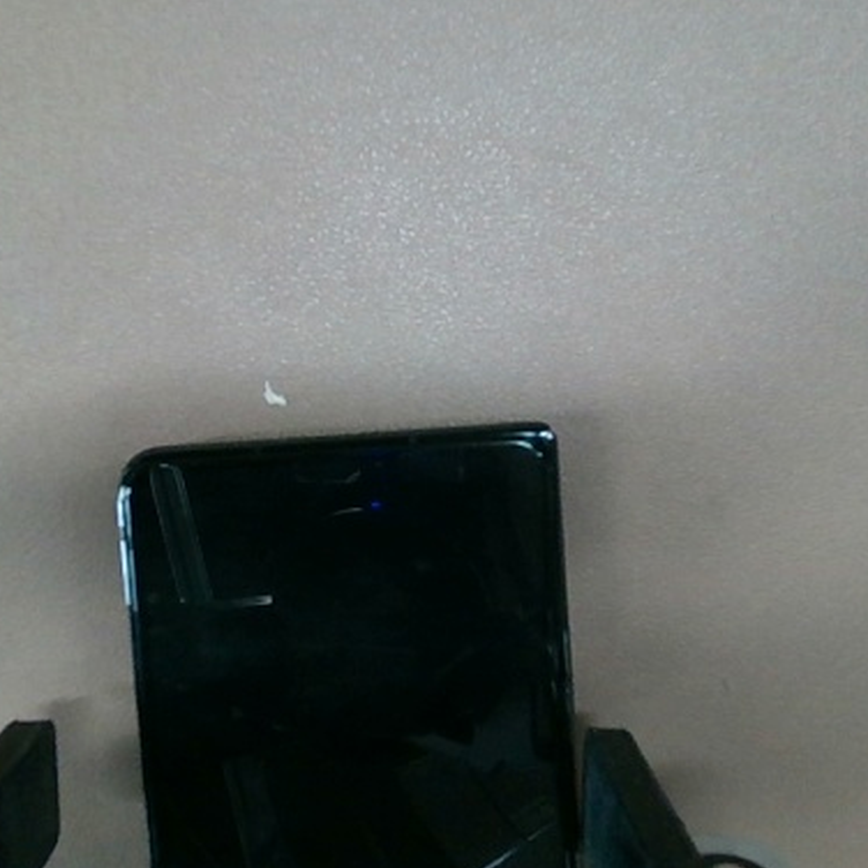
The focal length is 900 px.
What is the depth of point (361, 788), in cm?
14.5
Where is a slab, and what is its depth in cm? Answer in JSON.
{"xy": [349, 629], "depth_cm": 14.3}
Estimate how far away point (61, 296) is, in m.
0.151
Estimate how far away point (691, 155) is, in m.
0.149
